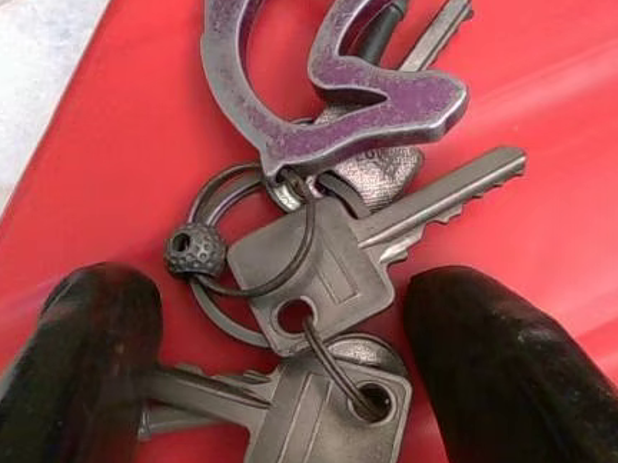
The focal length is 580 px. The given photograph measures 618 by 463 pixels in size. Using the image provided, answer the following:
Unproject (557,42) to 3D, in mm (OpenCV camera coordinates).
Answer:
(46, -35, 112)

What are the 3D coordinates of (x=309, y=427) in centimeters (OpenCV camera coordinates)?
(0.0, 3.0, 8.8)

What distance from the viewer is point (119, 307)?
86 mm

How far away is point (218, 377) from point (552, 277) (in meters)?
0.060

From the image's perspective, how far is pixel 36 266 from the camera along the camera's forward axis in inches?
4.15

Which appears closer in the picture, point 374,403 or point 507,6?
point 374,403

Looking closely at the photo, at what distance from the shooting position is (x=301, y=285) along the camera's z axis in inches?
3.80

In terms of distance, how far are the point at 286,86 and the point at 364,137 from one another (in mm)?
25

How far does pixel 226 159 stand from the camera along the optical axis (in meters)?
0.108

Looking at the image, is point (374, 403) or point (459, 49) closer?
point (374, 403)

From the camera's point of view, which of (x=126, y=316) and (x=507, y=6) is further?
(x=507, y=6)

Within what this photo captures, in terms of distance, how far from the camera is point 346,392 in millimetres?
90

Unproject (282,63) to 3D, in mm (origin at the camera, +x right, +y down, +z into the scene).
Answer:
(-5, -32, 110)

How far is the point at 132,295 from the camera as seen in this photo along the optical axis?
0.298ft

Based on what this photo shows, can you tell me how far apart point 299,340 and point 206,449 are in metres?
0.026

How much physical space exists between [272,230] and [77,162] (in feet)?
0.140

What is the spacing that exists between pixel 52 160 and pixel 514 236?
3.43 inches

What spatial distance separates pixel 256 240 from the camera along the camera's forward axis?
9.7 cm

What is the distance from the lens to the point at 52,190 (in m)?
0.108

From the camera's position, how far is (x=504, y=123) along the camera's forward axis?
0.351ft

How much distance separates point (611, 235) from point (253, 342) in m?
0.065
